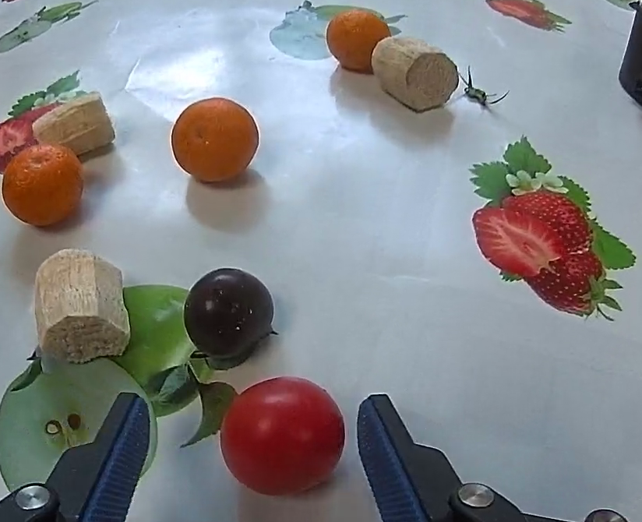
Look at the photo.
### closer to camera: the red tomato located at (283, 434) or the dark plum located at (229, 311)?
The red tomato.

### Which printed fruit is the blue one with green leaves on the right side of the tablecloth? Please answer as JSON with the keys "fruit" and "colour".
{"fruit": "strawberry", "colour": "red, not blue"}

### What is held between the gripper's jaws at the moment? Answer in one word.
Nothing

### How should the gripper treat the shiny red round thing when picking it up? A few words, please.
Squeeze gently to avoid bruising it.

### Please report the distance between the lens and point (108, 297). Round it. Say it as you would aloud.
Fourteen centimetres.

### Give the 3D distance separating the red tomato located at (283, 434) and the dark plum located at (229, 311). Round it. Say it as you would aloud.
Four centimetres.

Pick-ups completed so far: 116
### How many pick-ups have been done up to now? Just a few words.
116 pick-ups

